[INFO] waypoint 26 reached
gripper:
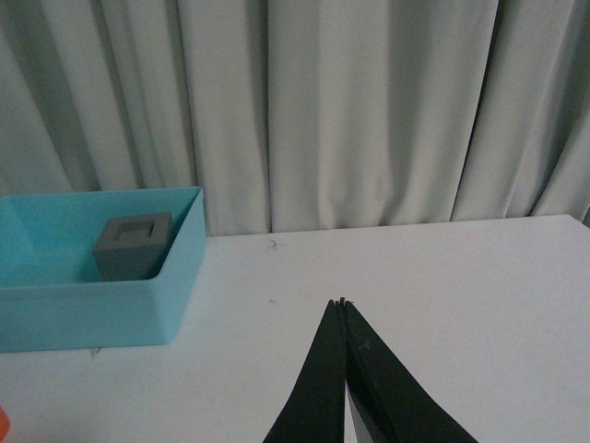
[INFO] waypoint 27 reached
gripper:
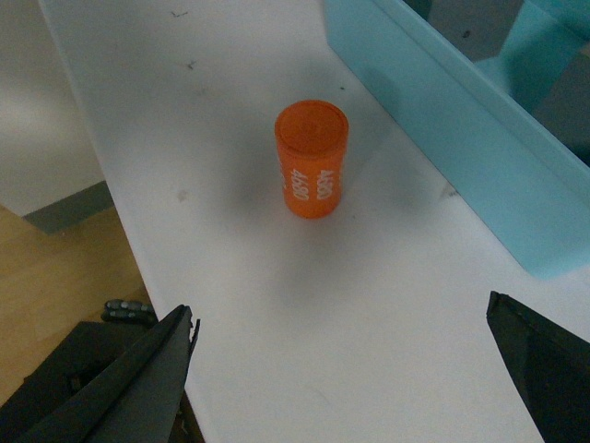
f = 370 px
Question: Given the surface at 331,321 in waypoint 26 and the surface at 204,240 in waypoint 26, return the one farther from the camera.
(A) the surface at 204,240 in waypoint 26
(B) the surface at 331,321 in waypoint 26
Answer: (A) the surface at 204,240 in waypoint 26

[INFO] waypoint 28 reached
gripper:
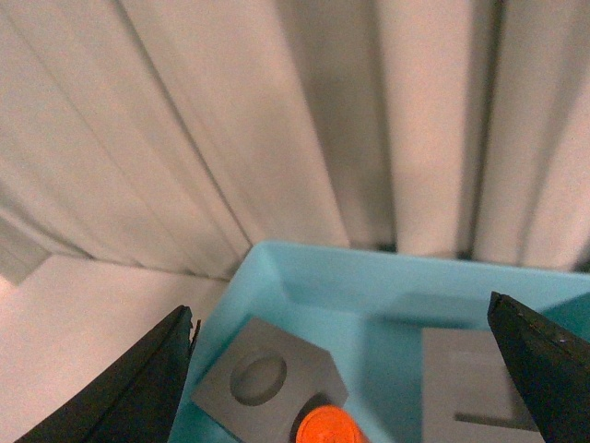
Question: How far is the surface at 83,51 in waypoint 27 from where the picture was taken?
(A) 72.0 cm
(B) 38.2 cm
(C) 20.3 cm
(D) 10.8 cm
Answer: (B) 38.2 cm

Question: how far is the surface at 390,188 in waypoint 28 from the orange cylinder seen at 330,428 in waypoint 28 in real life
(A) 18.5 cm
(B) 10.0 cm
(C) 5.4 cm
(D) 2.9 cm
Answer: (A) 18.5 cm

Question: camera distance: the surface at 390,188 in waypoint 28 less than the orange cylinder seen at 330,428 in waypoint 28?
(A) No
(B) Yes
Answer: (A) No

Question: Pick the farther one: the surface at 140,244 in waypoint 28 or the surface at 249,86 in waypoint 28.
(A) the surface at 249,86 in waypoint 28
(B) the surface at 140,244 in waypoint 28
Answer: (B) the surface at 140,244 in waypoint 28

